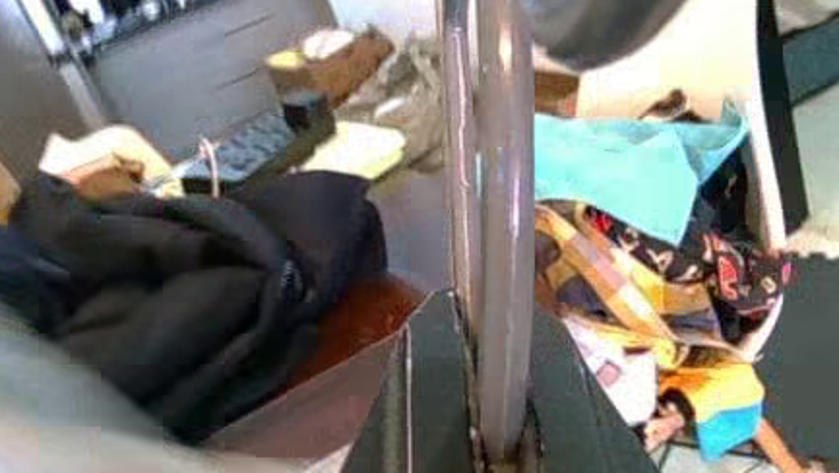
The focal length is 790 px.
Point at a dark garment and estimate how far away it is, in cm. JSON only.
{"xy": [210, 346], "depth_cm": 52.9}
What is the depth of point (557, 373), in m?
0.08
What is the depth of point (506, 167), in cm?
6.6
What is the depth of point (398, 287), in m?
0.63
